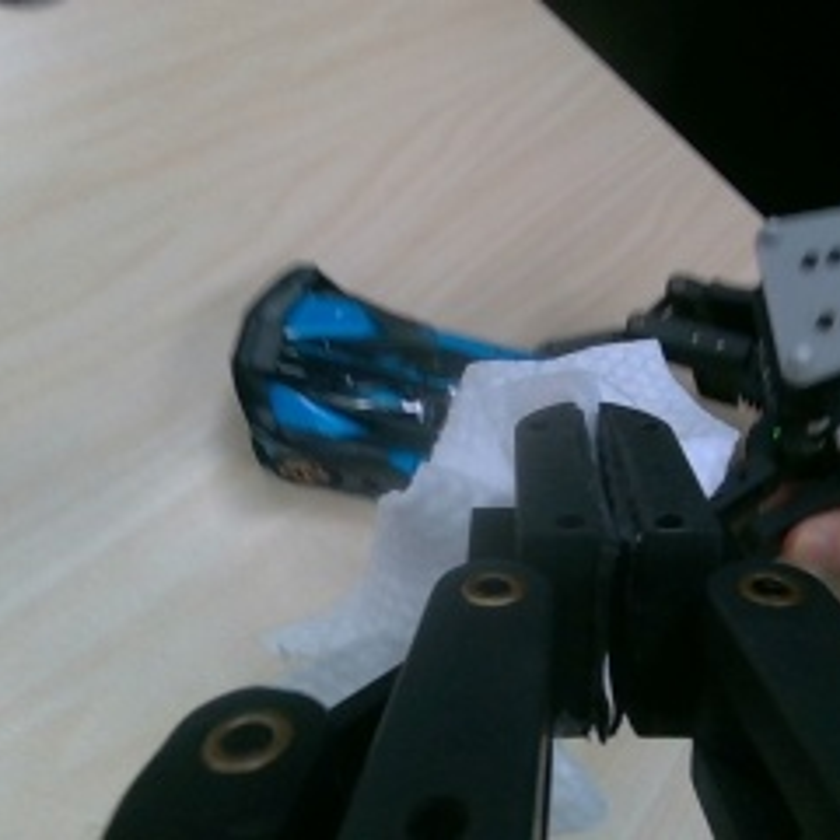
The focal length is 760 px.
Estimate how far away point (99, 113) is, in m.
0.289
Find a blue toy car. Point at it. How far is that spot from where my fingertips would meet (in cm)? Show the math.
Where the fingertips would meet: pixel (579, 470), depth ~ 11.4 cm
Blue toy car: pixel (348, 372), depth ~ 25.2 cm
Ahead = object depth - fingertip depth = 25.2 - 11.4 = 13.8 cm
Right of the fingertips ~ -6.5 cm
Down from the fingertips ~ -2.3 cm
Straight-line distance = sqrt(ahead**2 + right**2 + down**2) = sqrt(13.8**2 + (-6.5)**2 + (-2.3)**2) = 15.4 cm
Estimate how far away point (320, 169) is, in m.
0.321
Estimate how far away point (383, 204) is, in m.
0.327
